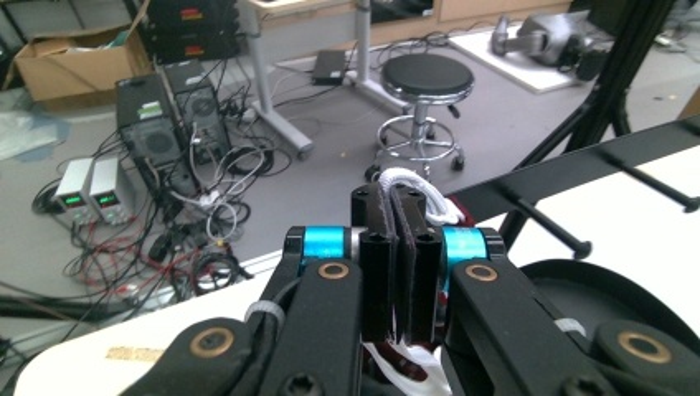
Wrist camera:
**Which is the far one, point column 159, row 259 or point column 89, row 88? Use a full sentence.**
Ranking point column 159, row 259 and point column 89, row 88 by depth, the farther comes out as point column 89, row 88.

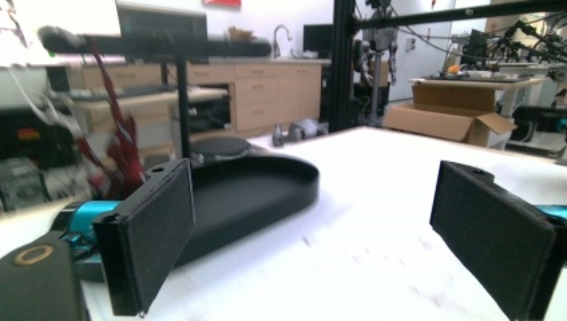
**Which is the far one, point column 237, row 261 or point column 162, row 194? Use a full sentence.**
Ranking point column 237, row 261 and point column 162, row 194 by depth, the farther comes out as point column 237, row 261.

